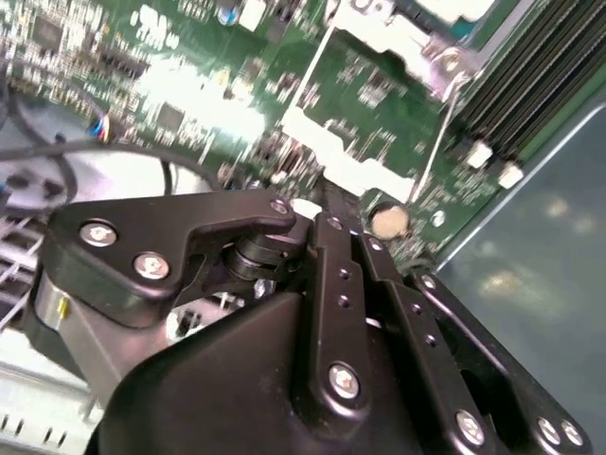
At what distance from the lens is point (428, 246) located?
0.217 m

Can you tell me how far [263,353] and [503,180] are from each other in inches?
6.03

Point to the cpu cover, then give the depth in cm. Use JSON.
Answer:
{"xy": [417, 39], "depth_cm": 15.4}

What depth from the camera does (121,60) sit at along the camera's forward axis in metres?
0.164

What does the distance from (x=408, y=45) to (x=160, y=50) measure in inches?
4.18

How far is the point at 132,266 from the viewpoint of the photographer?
6.9cm

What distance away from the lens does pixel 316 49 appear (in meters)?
0.162

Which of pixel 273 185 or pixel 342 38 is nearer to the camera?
pixel 342 38

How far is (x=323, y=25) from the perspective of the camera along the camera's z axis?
0.514ft

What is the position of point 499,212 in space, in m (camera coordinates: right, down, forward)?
(0.103, -0.007, 0.194)

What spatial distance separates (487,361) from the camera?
9.5 centimetres

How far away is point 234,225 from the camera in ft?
0.321

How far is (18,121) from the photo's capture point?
174mm

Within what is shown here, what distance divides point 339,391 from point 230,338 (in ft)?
0.071

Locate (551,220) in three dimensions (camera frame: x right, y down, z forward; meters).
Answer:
(0.111, -0.002, 0.165)

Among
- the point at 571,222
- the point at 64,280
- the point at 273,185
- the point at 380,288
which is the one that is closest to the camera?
the point at 64,280

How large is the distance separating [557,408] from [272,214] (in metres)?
0.086
